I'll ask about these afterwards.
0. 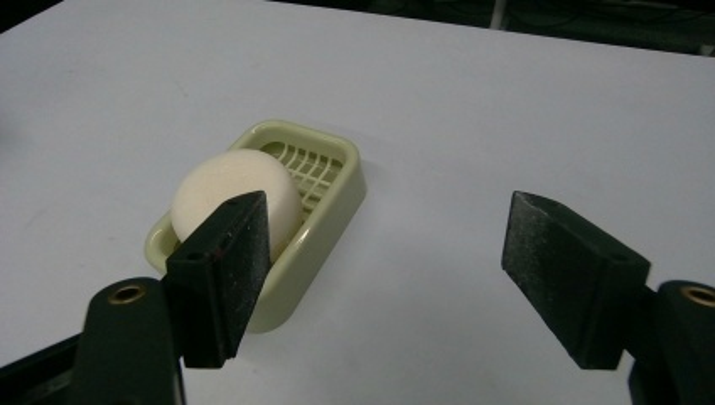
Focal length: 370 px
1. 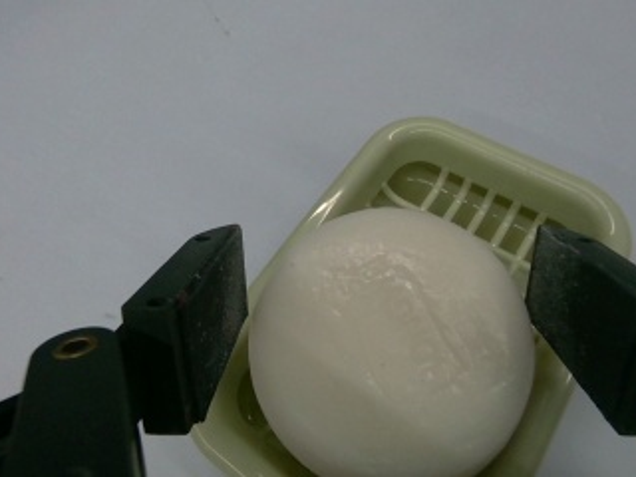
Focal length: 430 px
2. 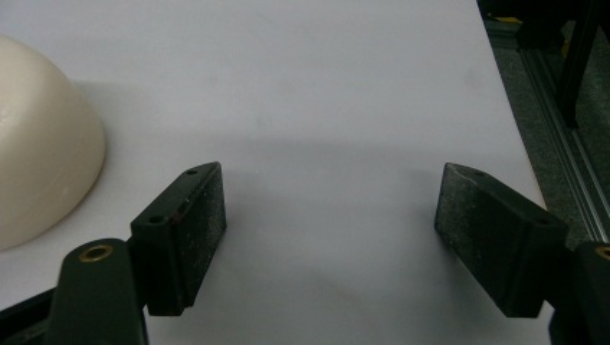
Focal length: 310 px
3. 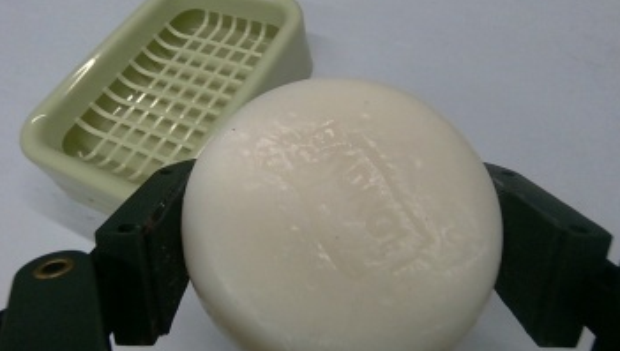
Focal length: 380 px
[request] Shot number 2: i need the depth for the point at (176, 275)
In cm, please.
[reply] 6.5
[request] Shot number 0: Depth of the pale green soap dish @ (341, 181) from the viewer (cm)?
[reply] 21.1
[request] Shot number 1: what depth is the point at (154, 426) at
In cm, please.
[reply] 7.2
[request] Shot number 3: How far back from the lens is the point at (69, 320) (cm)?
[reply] 5.4
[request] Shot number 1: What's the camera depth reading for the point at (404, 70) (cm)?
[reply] 20.1
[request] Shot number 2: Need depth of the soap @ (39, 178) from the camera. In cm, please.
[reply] 8.5
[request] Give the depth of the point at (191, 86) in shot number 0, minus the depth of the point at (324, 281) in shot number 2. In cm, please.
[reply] 24.9
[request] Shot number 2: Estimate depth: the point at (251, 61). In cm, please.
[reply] 14.0
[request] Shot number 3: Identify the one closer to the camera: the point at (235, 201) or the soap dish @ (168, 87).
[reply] point at (235, 201)
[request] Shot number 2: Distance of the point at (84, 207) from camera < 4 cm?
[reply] No.
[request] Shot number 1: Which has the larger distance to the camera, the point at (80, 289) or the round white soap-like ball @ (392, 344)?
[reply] point at (80, 289)
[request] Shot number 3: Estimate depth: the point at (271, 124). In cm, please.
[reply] 8.2
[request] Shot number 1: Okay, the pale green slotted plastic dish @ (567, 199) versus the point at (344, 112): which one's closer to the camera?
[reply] pale green slotted plastic dish @ (567, 199)
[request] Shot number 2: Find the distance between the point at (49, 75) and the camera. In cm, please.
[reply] 9.1
